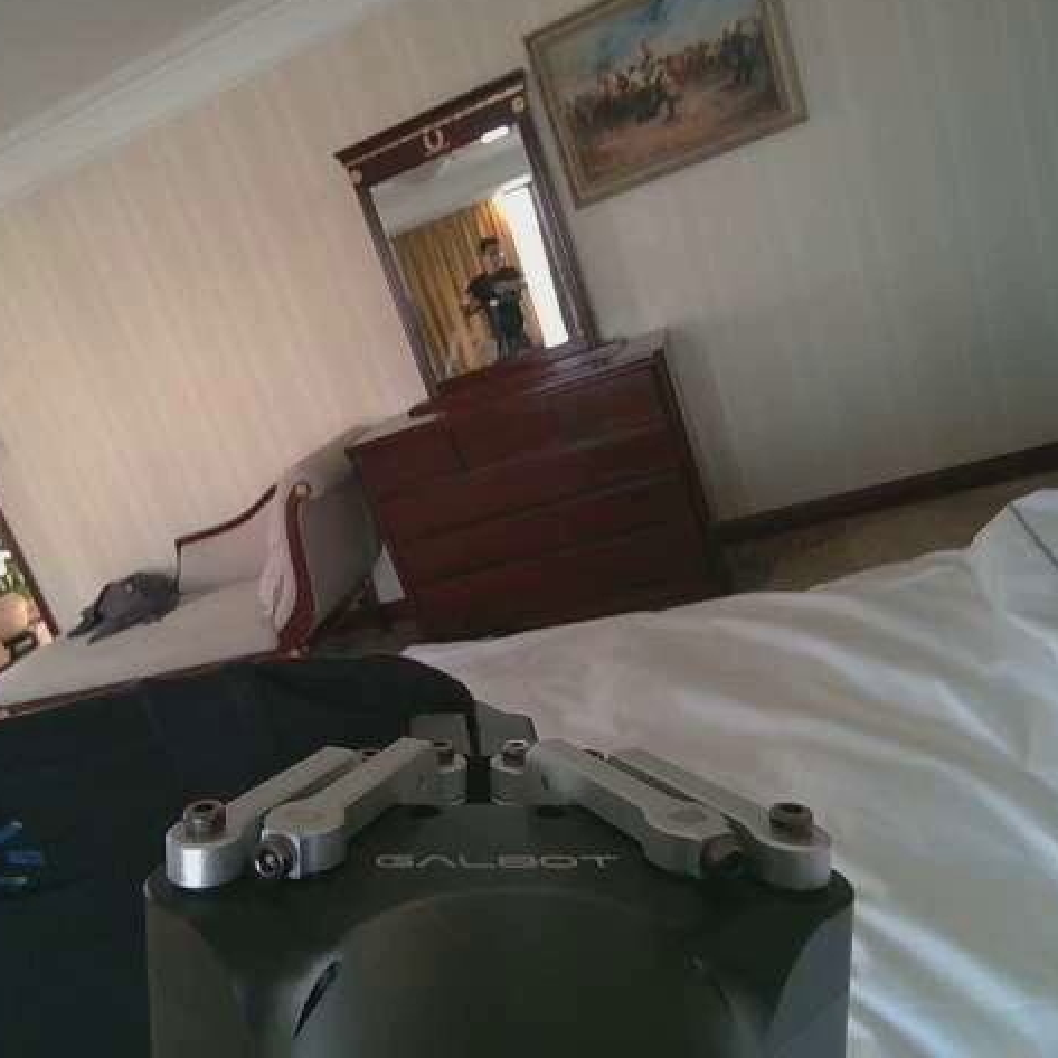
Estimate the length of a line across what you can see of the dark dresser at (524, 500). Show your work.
Physical span ~ 112.8 cm
Opposite edges: (382, 534), (693, 461)
Apparent span = sqrt((693 - 382)**2 + (534 - 461)**2) = 319 px
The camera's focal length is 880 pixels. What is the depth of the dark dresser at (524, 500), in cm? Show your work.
Depth = focal length * physical span / apparent span = 880 * 112.8 / 319 = 311.2 cm
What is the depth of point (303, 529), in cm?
306.9
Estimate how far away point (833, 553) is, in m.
3.030
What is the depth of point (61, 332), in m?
3.907
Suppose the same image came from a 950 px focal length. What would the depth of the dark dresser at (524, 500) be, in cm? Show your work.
Depth = focal length * physical span / apparent span = 950 * 112.8 / 319 = 335.9 cm
